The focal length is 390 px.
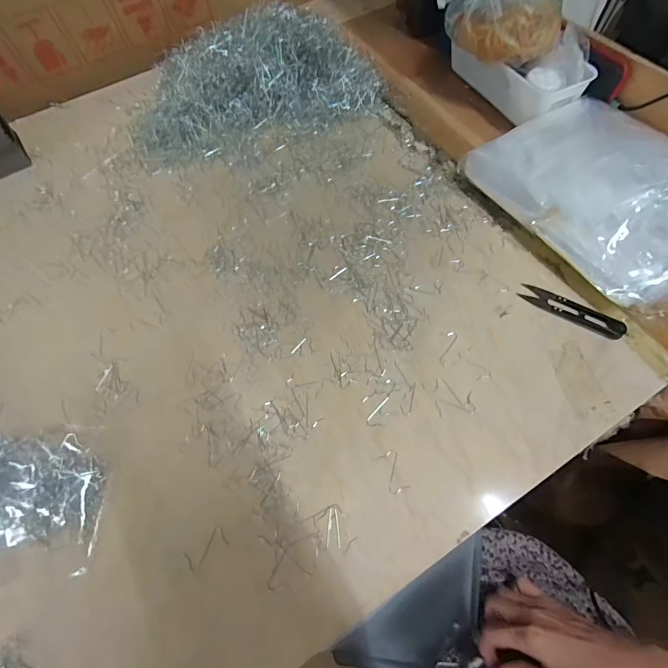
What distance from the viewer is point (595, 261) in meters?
0.38

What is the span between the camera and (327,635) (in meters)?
0.28

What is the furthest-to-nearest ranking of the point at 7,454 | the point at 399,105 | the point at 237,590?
the point at 399,105
the point at 7,454
the point at 237,590

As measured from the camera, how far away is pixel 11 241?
486mm

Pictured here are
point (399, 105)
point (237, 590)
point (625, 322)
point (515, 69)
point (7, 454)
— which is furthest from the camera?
point (399, 105)

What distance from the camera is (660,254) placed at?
0.35 metres

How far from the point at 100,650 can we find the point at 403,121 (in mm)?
641

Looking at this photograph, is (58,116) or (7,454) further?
(58,116)

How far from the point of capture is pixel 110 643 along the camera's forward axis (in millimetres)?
288

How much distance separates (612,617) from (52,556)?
55.4cm

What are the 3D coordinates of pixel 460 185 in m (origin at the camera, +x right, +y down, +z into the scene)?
(0.158, -0.184, 0.478)

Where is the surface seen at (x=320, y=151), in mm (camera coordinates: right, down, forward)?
(-17, -244, 526)

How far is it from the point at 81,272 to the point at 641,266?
23.10 inches

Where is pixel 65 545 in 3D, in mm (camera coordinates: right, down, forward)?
(-213, 169, 316)

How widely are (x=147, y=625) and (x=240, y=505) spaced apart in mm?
101

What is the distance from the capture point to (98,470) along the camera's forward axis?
13.55 inches

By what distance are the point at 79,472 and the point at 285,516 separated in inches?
7.13

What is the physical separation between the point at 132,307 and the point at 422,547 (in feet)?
1.21

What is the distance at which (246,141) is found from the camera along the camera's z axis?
0.54 meters

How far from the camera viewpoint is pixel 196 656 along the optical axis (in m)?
0.28

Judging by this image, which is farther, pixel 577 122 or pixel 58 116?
pixel 58 116

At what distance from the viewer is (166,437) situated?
0.35 m
